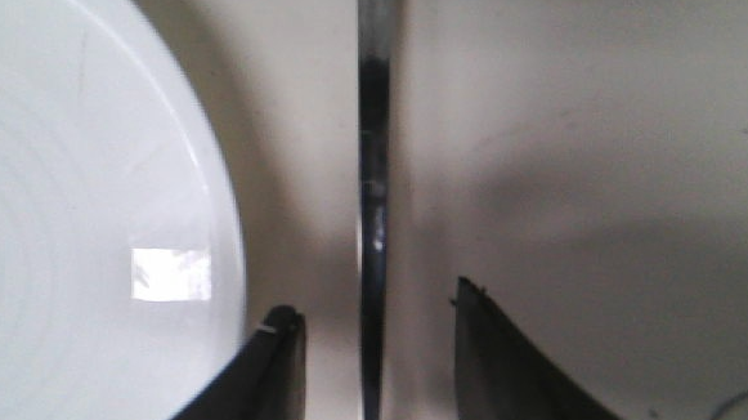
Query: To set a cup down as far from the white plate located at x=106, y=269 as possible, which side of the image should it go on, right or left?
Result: right
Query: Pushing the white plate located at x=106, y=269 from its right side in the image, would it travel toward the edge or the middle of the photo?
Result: the edge
